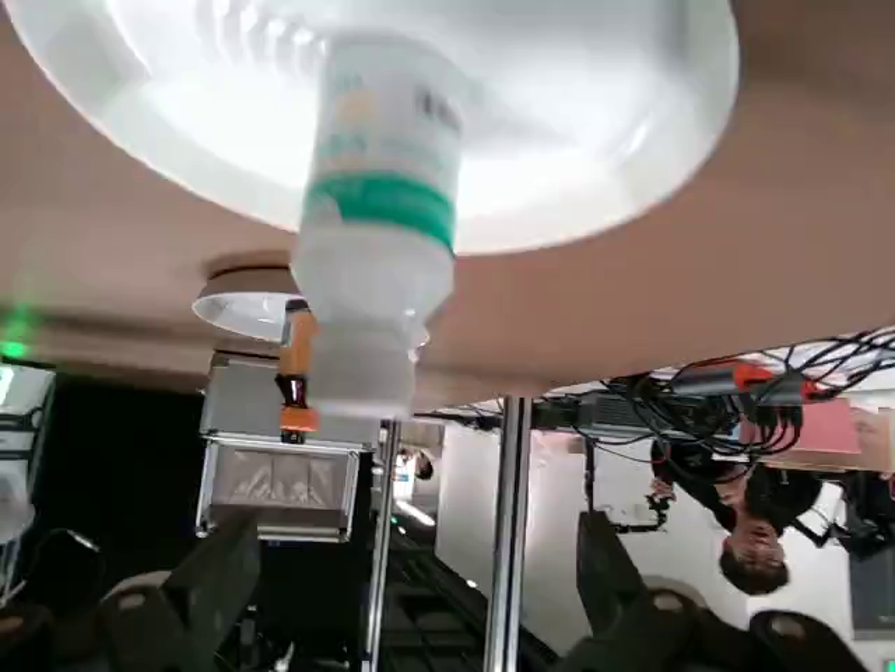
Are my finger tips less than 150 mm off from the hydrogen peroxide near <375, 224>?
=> Yes.
